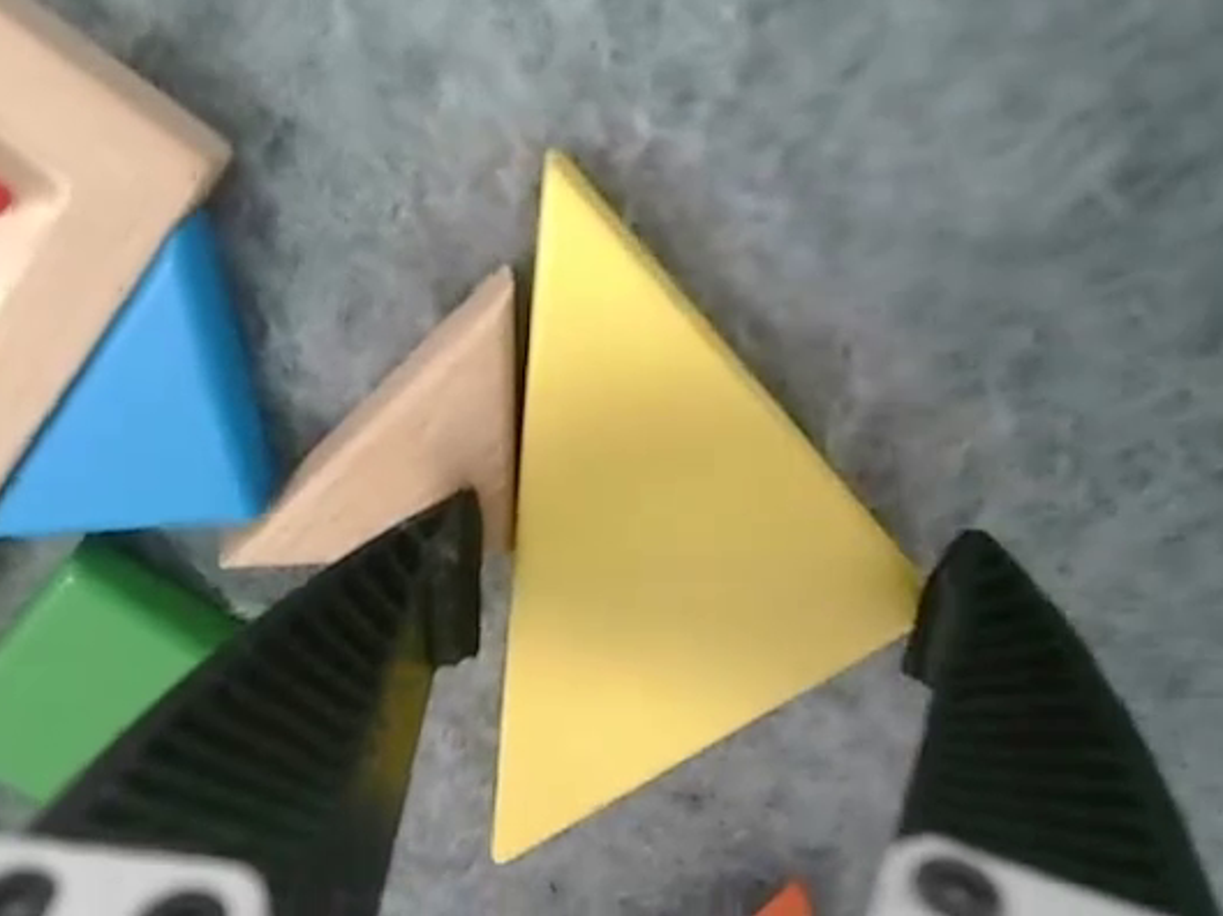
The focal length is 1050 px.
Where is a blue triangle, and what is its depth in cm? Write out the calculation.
Position in the image: (137, 410)
Opposite edges: (84, 369), (272, 492)
Apparent size = √((272 − 84)² + (492 − 369)²) = 225 px
Real size ≈ 2.4 cm
Distance from the camera = focal length × real size / apparent size = 1050 × 2.4 / 225 = 11.2 cm
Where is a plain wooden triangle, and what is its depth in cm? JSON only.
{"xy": [403, 456], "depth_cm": 11.3}
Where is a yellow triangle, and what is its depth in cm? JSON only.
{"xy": [660, 433], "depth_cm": 10.6}
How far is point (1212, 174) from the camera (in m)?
0.106
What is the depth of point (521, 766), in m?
0.125
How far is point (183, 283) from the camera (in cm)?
10.6
